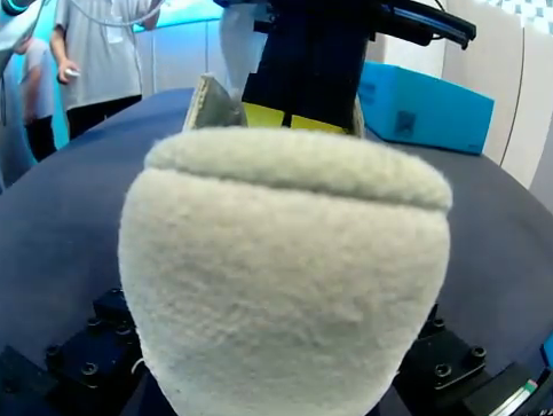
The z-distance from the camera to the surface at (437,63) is 1477 mm.
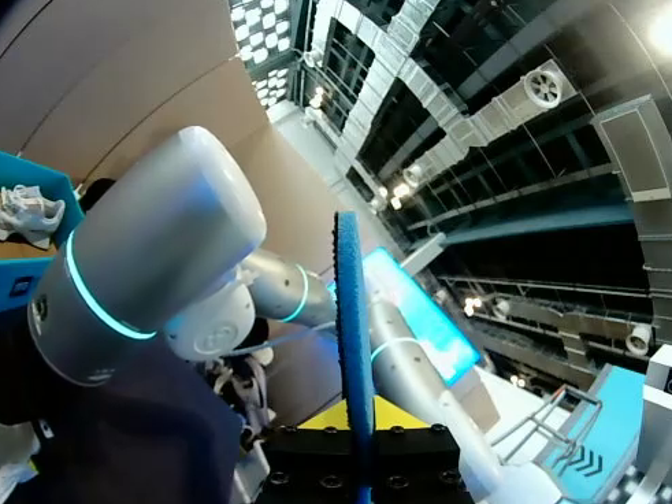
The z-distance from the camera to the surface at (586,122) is 2448 mm.
